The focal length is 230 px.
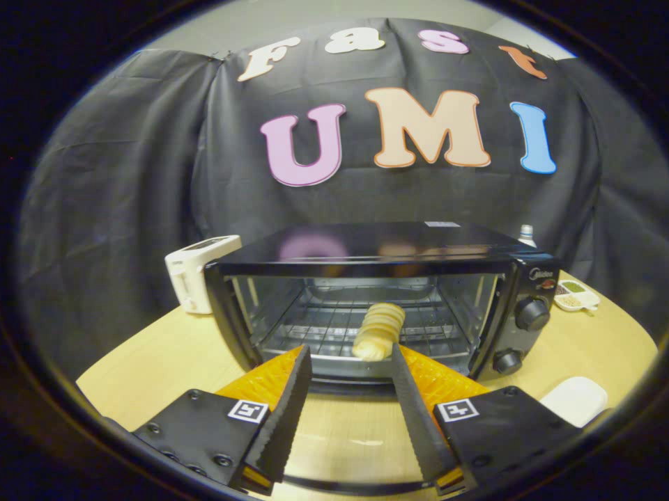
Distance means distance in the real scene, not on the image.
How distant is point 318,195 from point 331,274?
0.58 m

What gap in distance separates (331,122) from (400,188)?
1.074 ft

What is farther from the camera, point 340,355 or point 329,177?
point 329,177

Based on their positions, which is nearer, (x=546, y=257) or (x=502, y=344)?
(x=546, y=257)

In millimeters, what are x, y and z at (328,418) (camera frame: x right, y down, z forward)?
(-14, 221, 194)

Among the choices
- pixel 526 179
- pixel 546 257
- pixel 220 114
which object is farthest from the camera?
pixel 220 114

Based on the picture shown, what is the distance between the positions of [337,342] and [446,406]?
0.25 m

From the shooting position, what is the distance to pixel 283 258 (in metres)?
0.19

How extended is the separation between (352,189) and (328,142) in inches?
7.55

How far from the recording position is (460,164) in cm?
56.6

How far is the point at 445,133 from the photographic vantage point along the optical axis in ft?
1.78

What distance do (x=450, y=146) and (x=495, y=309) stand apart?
0.61 metres

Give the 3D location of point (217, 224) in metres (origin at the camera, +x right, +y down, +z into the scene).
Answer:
(-0.459, -0.119, 0.803)

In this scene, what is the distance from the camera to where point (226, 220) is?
79.1cm

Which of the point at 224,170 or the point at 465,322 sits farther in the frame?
the point at 224,170

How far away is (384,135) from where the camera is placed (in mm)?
589

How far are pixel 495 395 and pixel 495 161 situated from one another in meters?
0.75

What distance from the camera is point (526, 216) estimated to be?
1.808ft

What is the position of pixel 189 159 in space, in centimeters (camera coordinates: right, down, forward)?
(-58.4, -41.5, 70.2)

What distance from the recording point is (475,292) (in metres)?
0.21

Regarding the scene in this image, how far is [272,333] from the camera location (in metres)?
0.27

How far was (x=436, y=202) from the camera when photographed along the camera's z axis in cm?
62.6

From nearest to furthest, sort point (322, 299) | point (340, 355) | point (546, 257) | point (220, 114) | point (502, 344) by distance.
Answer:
point (546, 257) → point (502, 344) → point (340, 355) → point (322, 299) → point (220, 114)
